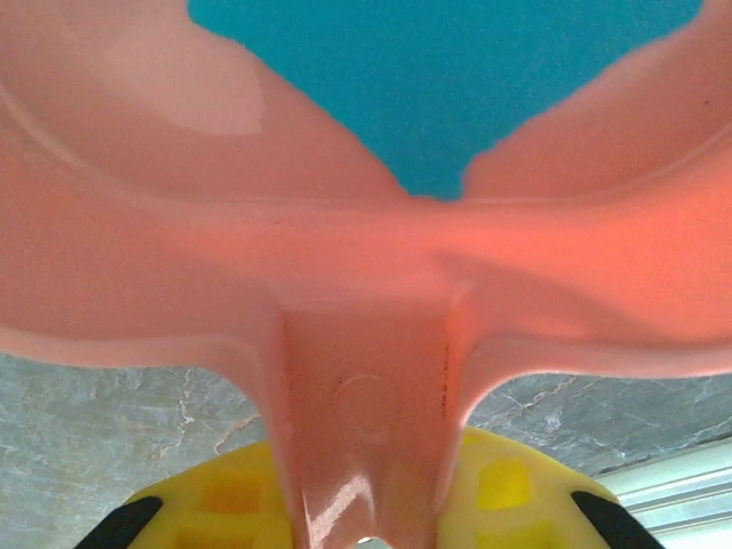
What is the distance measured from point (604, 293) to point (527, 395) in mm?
83

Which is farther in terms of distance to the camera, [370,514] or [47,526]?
[47,526]

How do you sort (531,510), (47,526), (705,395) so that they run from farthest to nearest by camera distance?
(47,526) > (705,395) > (531,510)

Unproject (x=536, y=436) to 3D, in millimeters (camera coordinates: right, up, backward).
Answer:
(60, -55, -152)

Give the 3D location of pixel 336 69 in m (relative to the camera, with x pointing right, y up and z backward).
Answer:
(-0.004, 0.031, -0.066)

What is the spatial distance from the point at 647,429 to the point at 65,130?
0.585 ft

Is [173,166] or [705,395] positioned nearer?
[173,166]

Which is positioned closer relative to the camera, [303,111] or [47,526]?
[303,111]

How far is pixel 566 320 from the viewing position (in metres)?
0.060

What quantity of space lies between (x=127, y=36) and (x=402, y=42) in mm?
41

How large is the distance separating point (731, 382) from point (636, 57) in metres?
0.111

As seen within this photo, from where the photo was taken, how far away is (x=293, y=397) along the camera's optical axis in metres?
0.067

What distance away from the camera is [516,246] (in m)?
0.068

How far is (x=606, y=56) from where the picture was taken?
67mm

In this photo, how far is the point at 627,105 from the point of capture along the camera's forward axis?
69 millimetres

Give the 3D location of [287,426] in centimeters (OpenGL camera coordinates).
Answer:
(-1.1, -2.2, -6.7)

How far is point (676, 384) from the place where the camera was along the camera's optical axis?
0.131m

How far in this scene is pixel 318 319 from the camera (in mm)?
64

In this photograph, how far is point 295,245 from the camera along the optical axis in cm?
6.9

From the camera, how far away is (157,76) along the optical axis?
0.226 feet

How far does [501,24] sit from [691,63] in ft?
0.098

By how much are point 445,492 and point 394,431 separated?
0.011 m

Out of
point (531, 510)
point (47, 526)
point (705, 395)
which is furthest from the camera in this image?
point (47, 526)
